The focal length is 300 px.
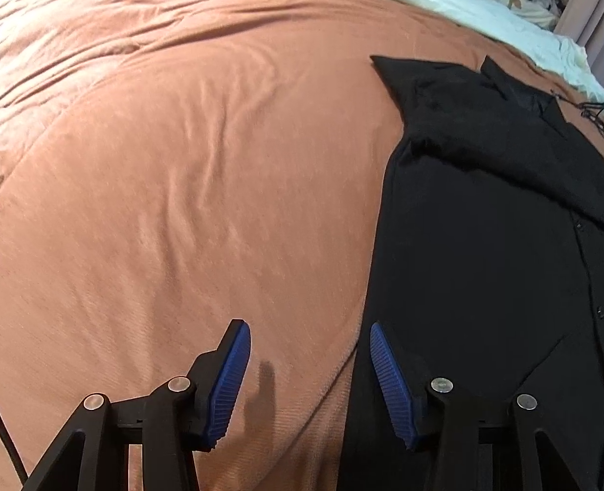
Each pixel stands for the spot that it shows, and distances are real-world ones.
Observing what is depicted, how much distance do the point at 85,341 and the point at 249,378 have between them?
4.29 inches

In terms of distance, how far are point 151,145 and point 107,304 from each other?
0.482 ft

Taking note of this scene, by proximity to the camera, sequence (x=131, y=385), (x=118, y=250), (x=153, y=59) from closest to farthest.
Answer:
(x=131, y=385), (x=118, y=250), (x=153, y=59)

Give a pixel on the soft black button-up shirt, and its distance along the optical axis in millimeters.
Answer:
[491,261], 205 millimeters

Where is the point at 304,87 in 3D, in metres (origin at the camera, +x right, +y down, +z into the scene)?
(0.002, -0.173, 0.301)

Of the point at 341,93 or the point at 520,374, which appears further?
the point at 341,93

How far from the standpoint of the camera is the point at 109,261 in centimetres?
17.8

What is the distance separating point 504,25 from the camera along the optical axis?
23.40 inches

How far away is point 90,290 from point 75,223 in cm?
6.3

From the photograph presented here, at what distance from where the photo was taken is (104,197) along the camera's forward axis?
0.20m

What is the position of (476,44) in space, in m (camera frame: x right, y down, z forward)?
(0.401, -0.466, 0.497)

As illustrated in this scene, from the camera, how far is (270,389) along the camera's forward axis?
0.15 meters

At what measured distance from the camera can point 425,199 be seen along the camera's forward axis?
22.2cm

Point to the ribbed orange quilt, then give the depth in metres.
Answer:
[168, 183], 0.217 metres

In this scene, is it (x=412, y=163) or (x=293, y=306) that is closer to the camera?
(x=293, y=306)

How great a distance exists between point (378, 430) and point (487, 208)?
20.3cm

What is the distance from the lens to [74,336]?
14.8 cm

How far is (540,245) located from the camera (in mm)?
222

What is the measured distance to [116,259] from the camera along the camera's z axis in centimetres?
18.0
